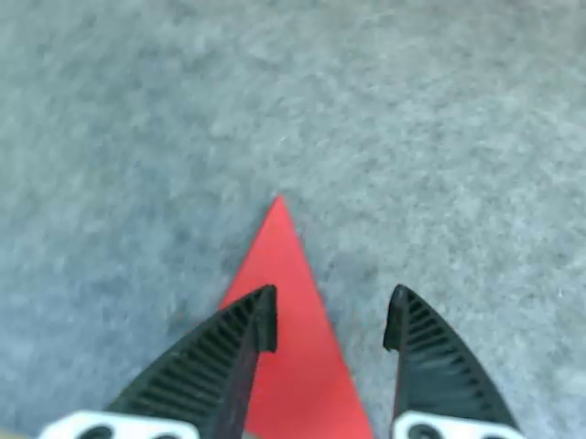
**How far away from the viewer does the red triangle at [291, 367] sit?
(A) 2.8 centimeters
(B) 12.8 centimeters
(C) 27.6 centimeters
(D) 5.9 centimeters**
(B)

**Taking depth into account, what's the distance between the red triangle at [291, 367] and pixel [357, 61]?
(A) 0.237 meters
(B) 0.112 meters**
(B)

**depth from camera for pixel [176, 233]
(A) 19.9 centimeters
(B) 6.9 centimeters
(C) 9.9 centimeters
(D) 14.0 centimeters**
(D)

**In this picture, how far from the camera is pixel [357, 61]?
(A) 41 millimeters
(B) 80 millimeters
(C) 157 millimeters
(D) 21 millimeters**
(C)

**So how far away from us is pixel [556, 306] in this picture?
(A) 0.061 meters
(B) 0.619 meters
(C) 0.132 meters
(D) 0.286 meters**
(C)

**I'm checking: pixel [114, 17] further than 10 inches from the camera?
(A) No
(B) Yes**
(A)

